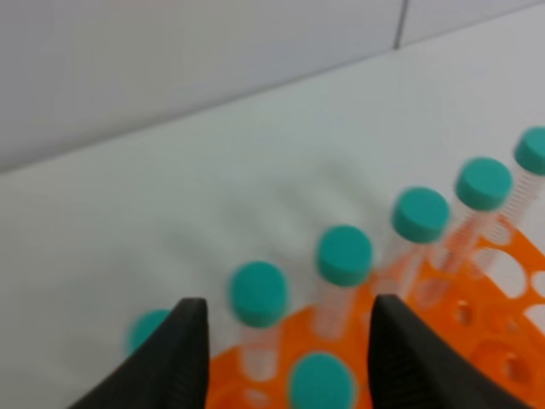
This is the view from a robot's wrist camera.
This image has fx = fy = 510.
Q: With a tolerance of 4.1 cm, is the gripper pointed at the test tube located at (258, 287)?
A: Yep
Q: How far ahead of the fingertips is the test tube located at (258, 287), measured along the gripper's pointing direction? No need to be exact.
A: Something like 5 cm.
